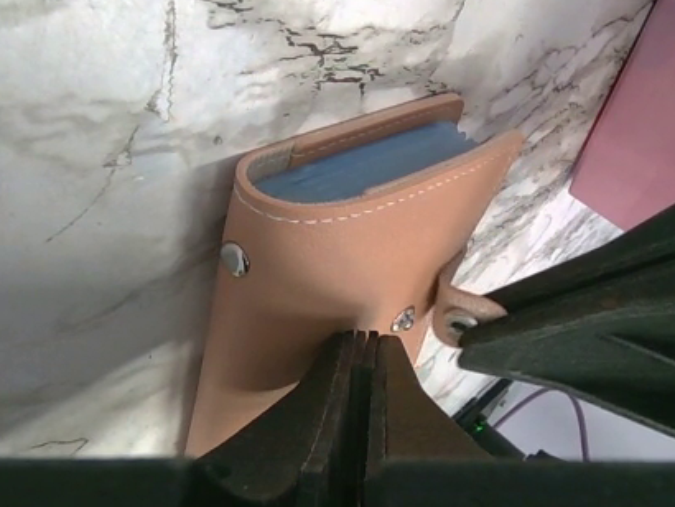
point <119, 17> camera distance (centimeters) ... 8.1
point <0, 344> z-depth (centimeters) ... 10.1
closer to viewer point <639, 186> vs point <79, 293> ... point <79, 293>
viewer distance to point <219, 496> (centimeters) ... 4.0
